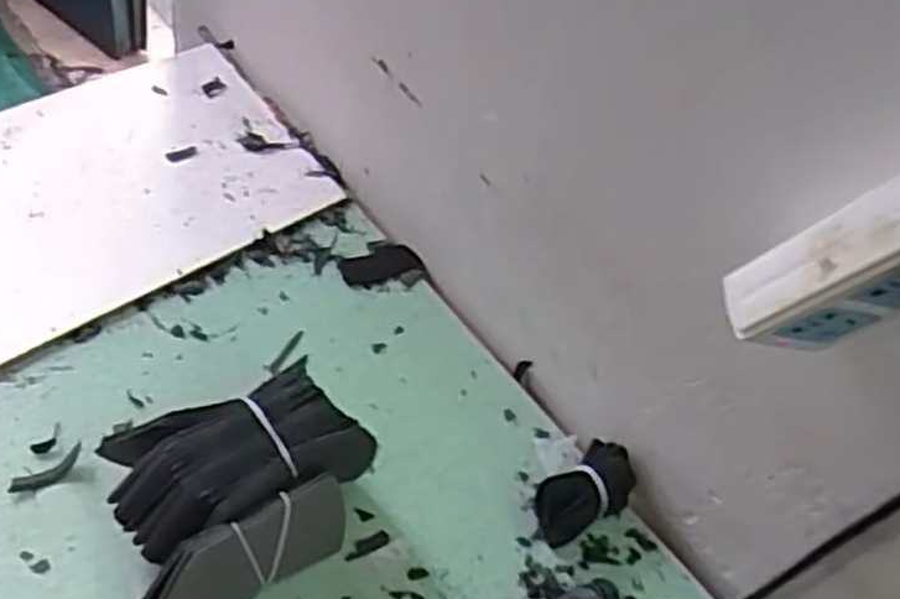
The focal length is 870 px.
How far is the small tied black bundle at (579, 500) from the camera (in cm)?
60.0
